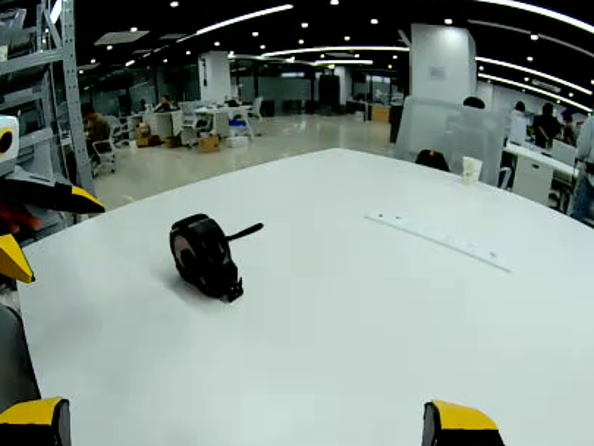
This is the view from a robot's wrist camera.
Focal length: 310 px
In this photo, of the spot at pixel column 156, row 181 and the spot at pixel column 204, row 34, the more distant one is the spot at pixel column 204, row 34.
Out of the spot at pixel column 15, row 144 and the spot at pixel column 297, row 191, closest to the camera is the spot at pixel column 15, row 144.
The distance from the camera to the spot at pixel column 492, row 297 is 35.7 cm.
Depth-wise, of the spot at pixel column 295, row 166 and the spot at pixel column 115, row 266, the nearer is the spot at pixel column 115, row 266.
